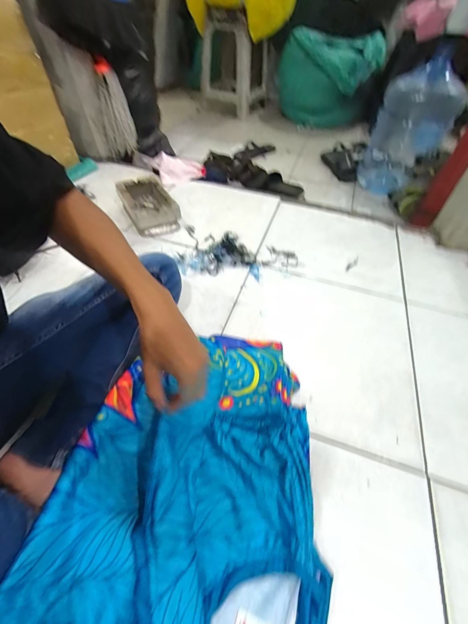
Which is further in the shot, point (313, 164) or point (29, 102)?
point (313, 164)

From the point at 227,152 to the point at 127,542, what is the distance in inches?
56.66

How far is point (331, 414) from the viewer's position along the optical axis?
0.477 m

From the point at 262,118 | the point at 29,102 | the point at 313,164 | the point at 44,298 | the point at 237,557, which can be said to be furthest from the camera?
the point at 262,118

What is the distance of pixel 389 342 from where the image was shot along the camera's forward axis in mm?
573

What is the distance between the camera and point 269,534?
35.2 centimetres

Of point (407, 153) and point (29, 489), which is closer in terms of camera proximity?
point (29, 489)

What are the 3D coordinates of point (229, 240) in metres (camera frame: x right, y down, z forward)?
(-0.012, -0.200, 0.752)

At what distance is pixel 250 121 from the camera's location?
5.147 ft

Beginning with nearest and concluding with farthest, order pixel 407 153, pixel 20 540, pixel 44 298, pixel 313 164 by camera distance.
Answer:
1. pixel 20 540
2. pixel 44 298
3. pixel 407 153
4. pixel 313 164

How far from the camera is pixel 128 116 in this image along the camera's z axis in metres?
1.040

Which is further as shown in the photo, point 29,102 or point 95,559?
point 29,102

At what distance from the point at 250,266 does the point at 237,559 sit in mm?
580

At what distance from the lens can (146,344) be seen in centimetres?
31.4

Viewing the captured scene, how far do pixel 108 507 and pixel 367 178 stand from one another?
53.20 inches

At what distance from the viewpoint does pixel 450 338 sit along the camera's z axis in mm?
600

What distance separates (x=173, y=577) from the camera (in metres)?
0.299

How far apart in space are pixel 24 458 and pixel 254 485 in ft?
1.017

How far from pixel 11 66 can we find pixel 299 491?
1228 mm

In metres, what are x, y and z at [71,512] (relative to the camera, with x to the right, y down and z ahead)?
(-0.192, 0.237, 0.316)

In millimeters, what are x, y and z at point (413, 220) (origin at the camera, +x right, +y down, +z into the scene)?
(658, -334, 982)

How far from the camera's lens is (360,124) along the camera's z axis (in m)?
1.515

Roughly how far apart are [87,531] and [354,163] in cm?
161.9
